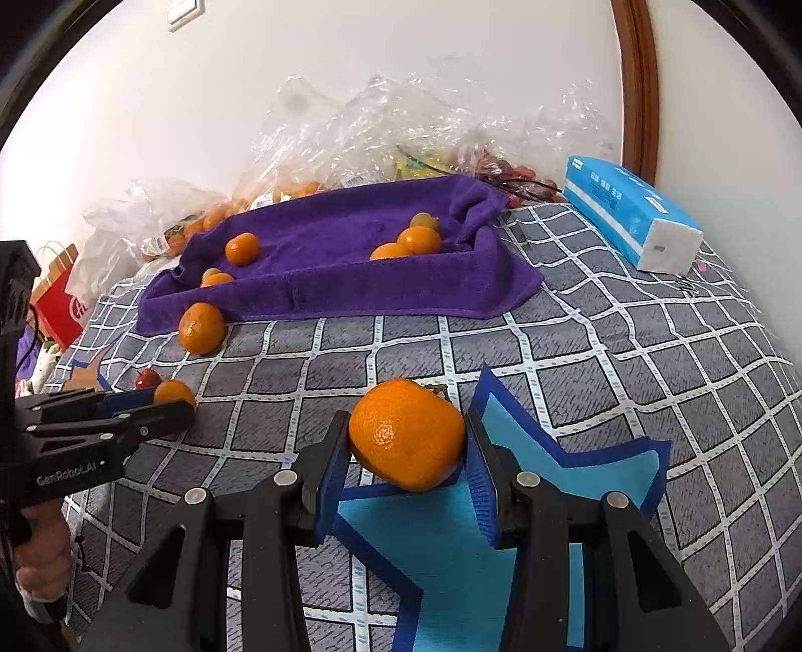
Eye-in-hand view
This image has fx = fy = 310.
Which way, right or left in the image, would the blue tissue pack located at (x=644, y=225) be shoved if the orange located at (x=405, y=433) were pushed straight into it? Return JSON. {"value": "right"}
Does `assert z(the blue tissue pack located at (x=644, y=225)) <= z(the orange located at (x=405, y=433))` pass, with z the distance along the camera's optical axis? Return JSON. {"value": "no"}
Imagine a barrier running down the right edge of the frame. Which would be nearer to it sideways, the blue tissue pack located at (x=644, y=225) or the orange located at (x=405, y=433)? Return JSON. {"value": "the blue tissue pack"}
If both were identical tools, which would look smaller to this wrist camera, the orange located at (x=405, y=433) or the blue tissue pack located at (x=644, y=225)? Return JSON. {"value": "the blue tissue pack"}
